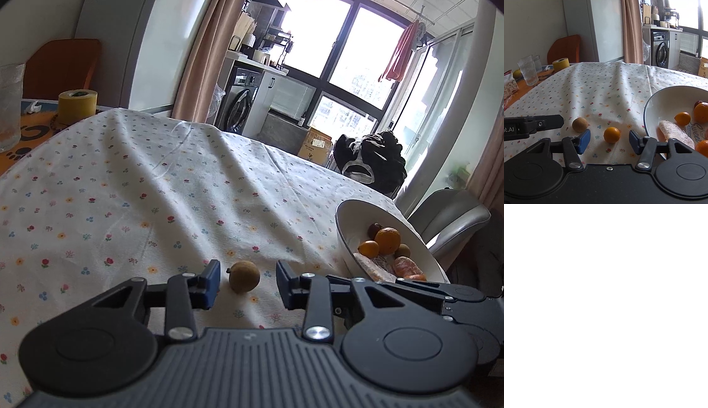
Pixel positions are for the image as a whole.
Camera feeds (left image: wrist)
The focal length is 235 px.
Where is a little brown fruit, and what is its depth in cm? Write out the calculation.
Location: (244, 276)
Endpoints: (228, 281), (259, 271)
Size in pixels = √((259 − 228)² + (281 − 271)²) = 33 px
Physical size ≈ 2.6 cm
Depth = focal length × physical size ÷ size in pixels = 235 × 2.6 ÷ 33 = 18.5 cm
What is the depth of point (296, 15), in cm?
203.0
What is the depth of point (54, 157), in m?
0.214
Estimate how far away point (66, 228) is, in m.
0.159
